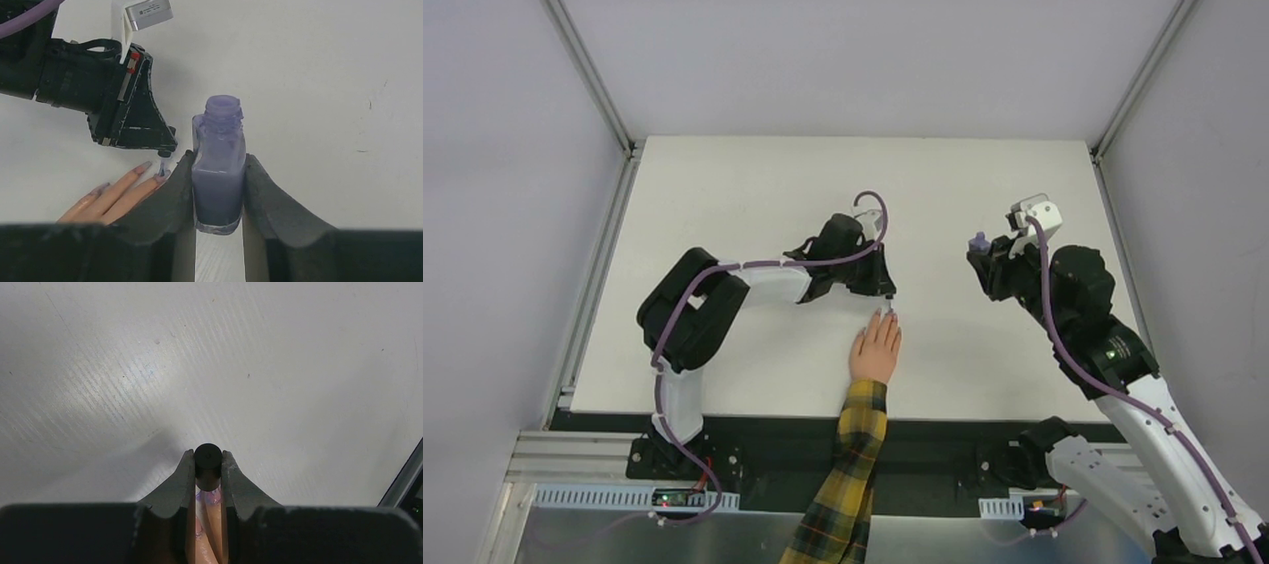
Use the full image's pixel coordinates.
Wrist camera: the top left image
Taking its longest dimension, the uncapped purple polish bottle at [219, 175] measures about 0.05 m.
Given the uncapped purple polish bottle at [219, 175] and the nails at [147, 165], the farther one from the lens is the nails.
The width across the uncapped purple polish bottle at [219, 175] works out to 0.02 m.
